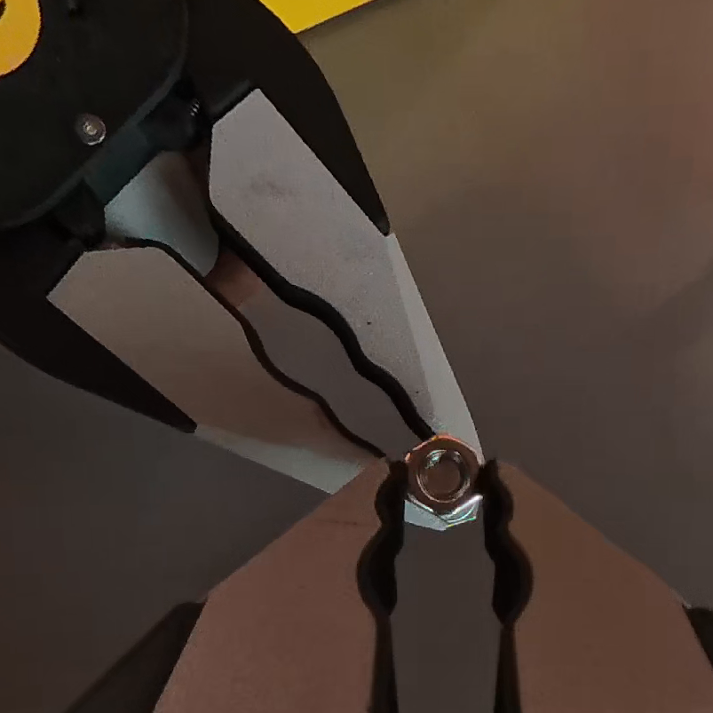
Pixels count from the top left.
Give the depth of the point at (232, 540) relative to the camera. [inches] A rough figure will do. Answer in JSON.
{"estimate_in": 10}
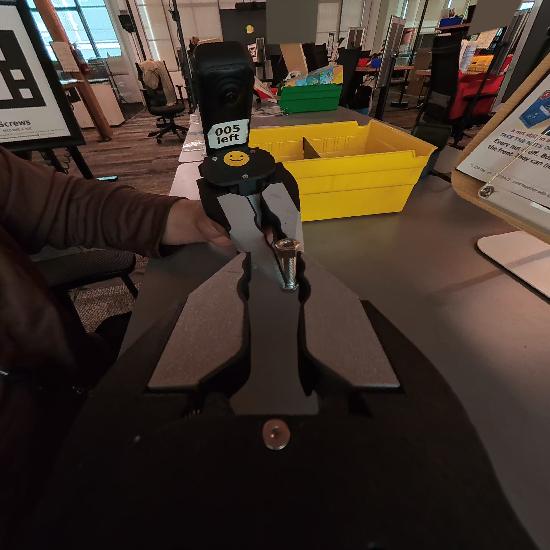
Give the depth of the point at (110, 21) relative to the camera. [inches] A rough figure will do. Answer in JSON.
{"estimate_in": 185}
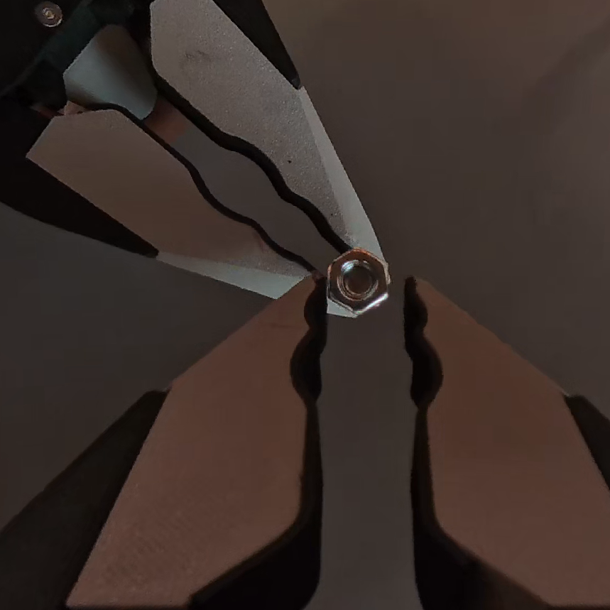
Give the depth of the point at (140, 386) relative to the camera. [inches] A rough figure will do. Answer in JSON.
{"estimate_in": 11}
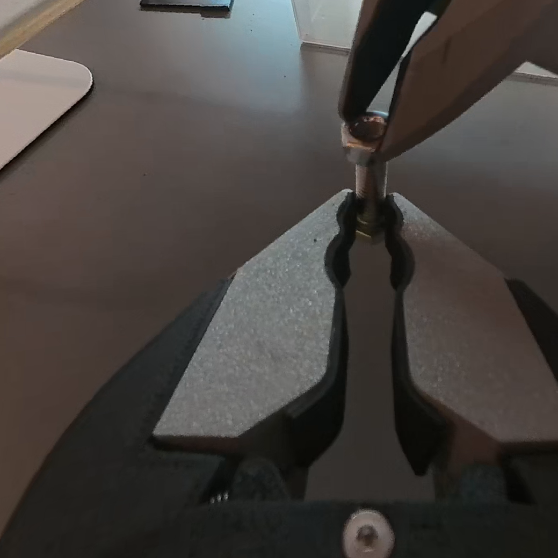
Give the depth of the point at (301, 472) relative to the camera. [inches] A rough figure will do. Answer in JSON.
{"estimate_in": 7}
